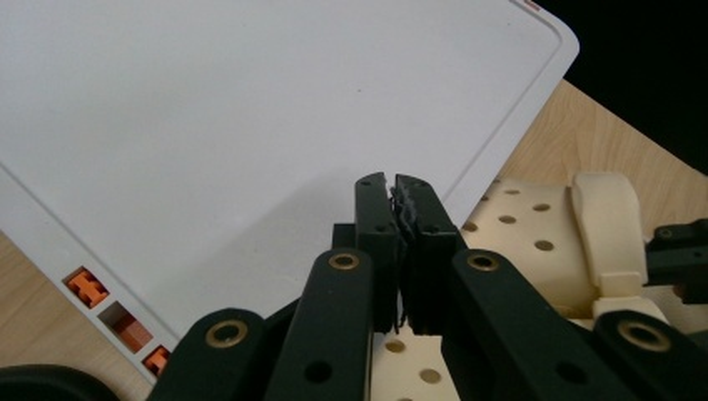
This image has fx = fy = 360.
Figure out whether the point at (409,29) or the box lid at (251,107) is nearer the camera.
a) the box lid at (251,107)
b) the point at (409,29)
a
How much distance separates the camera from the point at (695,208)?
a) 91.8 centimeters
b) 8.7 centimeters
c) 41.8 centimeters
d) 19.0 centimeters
c
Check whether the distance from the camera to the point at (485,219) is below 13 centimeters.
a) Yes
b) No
b
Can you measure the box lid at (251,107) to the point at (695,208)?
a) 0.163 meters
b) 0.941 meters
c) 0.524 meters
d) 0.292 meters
c
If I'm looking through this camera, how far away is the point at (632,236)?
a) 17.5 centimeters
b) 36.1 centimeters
a
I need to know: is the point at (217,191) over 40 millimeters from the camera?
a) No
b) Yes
b
